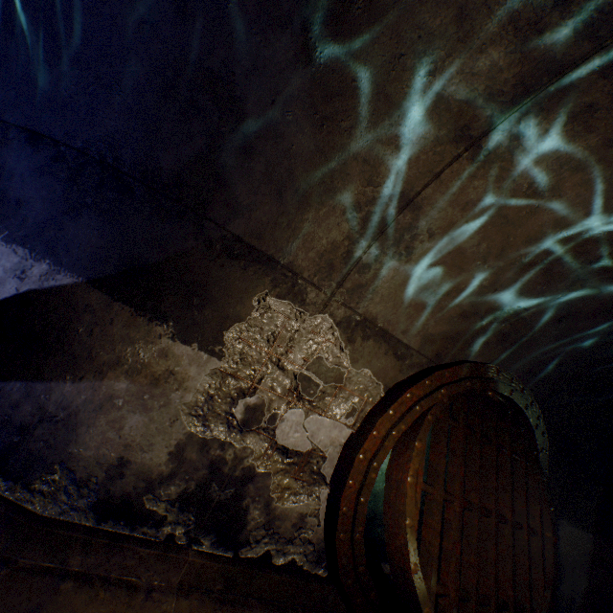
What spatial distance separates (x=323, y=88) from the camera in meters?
2.04

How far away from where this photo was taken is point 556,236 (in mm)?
2553

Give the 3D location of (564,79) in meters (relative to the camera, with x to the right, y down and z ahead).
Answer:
(1.48, -1.30, 1.75)

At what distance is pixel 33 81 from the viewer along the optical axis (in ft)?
8.79

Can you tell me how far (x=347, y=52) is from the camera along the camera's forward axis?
1891 millimetres

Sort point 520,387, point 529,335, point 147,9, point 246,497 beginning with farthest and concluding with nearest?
point 520,387 > point 529,335 > point 246,497 > point 147,9

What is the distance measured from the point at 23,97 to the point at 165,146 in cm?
170

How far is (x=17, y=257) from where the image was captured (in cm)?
246

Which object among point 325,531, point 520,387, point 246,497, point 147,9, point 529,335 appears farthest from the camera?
point 520,387

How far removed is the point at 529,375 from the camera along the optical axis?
3.68 meters

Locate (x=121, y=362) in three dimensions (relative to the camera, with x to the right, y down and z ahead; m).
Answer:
(-1.44, 0.43, 2.38)

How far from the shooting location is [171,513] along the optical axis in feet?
8.48

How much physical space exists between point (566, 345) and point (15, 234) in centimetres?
548

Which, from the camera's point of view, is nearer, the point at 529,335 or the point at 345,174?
the point at 345,174

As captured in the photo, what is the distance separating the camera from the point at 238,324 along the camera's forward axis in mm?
2627

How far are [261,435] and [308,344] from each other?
0.94 meters

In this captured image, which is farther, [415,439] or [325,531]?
[325,531]

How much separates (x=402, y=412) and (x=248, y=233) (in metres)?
2.27

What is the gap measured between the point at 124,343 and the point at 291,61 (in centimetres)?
232

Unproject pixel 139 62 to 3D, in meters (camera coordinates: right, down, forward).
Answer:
(-1.18, -1.72, 2.17)

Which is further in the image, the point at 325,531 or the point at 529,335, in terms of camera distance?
the point at 529,335

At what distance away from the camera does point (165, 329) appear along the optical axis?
2.44 meters

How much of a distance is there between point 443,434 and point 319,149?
9.62ft
